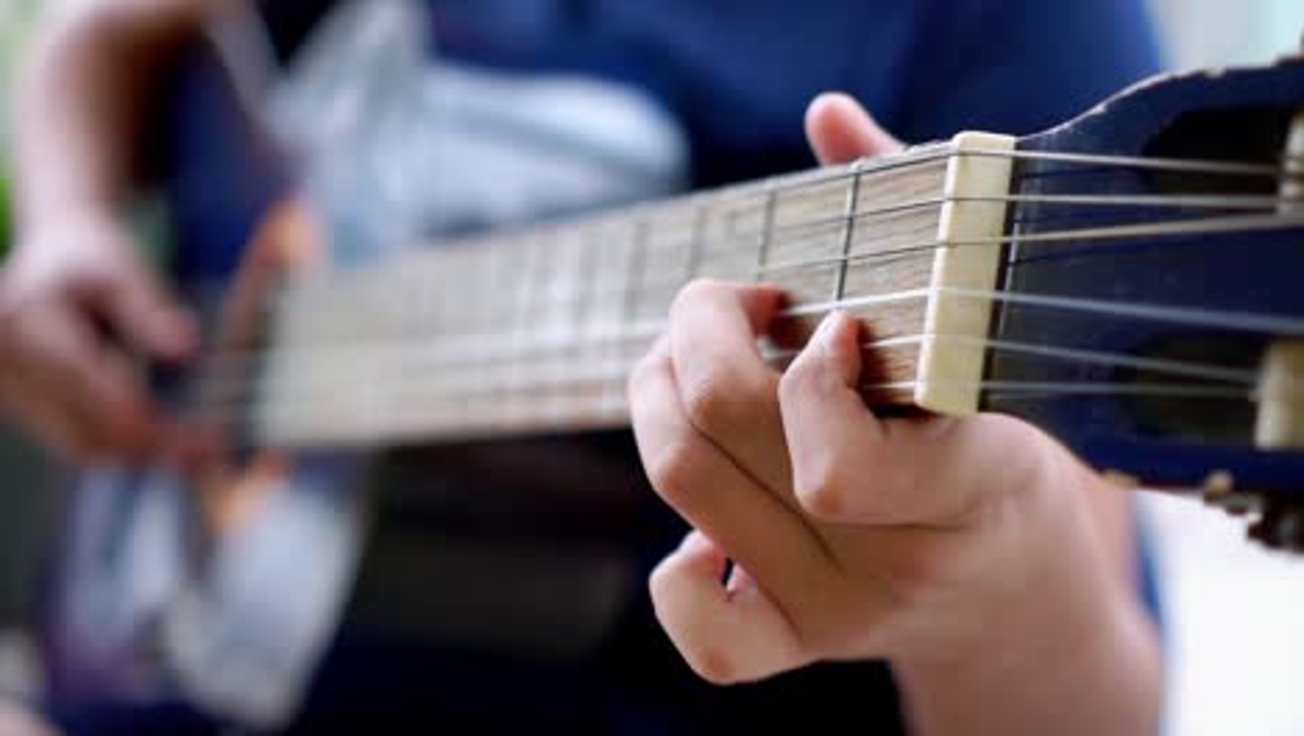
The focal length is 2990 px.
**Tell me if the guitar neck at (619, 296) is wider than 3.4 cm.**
Yes

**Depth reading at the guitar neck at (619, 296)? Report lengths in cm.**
About 67.5 cm

